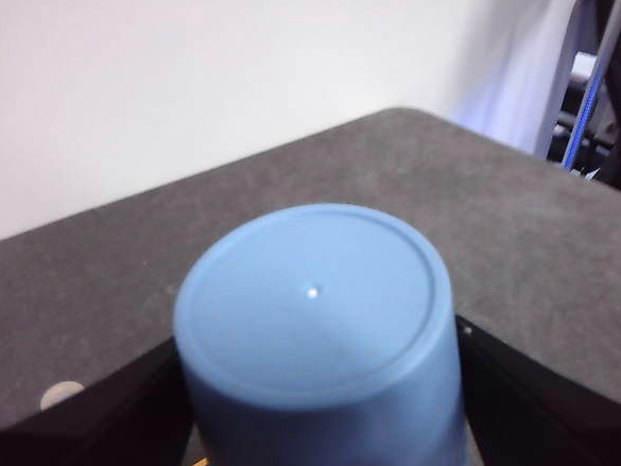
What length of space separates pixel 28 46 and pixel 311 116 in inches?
15.38

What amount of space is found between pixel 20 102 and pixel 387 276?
54.0 centimetres

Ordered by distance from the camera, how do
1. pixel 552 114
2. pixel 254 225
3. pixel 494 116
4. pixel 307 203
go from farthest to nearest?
pixel 552 114 > pixel 494 116 > pixel 307 203 > pixel 254 225

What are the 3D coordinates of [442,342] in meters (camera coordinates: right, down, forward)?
(0.024, 0.020, 0.088)

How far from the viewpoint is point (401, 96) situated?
874 mm

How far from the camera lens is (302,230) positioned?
0.109m

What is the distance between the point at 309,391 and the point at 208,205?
1.850ft

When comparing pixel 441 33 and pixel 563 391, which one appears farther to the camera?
pixel 441 33

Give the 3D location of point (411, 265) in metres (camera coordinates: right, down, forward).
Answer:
(0.021, 0.007, 0.098)

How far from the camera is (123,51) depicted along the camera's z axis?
1.806ft

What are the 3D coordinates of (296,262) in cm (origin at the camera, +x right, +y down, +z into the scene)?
(-0.3, 0.6, 10.3)

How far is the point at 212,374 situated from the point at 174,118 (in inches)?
23.04

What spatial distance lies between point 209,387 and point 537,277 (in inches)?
19.74

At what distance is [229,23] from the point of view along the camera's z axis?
0.610 m

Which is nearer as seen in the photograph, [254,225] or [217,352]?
[217,352]

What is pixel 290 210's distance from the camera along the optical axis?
115 mm

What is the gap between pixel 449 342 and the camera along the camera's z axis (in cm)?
9.1

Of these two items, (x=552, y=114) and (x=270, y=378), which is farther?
(x=552, y=114)

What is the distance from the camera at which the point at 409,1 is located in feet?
2.541

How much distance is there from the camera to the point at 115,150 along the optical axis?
1.959 ft

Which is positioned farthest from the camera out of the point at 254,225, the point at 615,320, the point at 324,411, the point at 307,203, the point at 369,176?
the point at 369,176

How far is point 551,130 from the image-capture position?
52.40 inches
